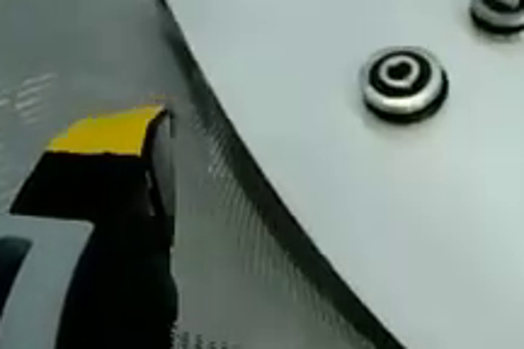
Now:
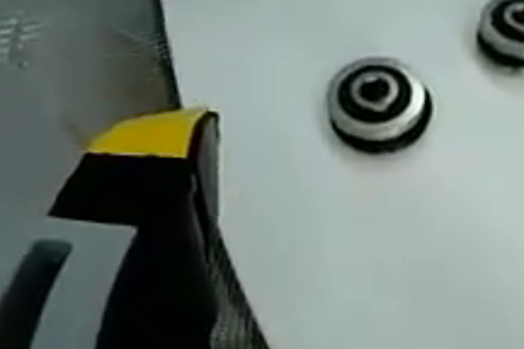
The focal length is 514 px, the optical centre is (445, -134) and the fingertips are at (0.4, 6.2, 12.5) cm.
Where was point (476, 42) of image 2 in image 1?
[470, 18]
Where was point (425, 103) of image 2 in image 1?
[442, 77]
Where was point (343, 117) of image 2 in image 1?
[375, 96]
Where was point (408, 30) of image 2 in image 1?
[408, 15]
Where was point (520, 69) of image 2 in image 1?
[510, 36]
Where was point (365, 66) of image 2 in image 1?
[388, 53]
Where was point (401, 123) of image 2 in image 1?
[425, 96]
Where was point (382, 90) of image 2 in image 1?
[405, 71]
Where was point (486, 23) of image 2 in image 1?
[476, 1]
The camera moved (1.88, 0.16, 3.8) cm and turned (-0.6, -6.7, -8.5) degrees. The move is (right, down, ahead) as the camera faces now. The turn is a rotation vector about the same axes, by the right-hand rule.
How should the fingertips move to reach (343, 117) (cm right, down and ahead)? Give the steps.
Same point in image 1: (375, 96)
Lens distortion: large, but it mostly cancels out here
Corrected for the turn = (375, 96) rotated by (0.6, 6.7, 8.5) degrees = (403, 78)
Disparity in x = 403 - 343 = 60 px
Pixels from centre = 403 - 445 = -42 px
Depth = (focal length × move right - pixels from centre × move ahead) / disparity = (514 × 1.88 - (-42) × 3.8) / 60 = (966.32 - (-159.6)) / 60 = 1125.92 / 60 = 18.8 cm
Right of the camera ≈ -4.1 cm
Down from the camera ≈ 10.2 cm
From the fingertips = (right, down, depth) - fingertips = (-4.1, 10.2, 18.8) - (0.4, 6.2, 12.5) = (-4.5, 4.0, 6.3) cm
Is that point where the fingertips would close? no
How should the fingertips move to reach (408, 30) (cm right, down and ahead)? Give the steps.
Same point in image 1: (408, 15)
Lens distortion: small
Corrected for the turn = (408, 15) rotated by (0.6, 6.7, 8.5) degrees = (447, 6)
Disparity in x = 447 - 408 = 39 px
Pixels from centre = 447 - 445 = 2 px
Depth = (focal length × move right - pixels from centre × move ahead) / disparity = (514 × 1.88 - 2 × 3.8) / 39 = (966.32 - 7.6) / 39 = 958.72 / 39 = 24.6 cm
Right of the camera ≈ -1.8 cm
Down from the camera ≈ 8.2 cm
From the fingertips = (right, down, depth) - fingertips = (-1.8, 8.2, 24.6) - (0.4, 6.2, 12.5) = (-2.2, 2.0, 12.1) cm
Is that point where the fingertips would close? no
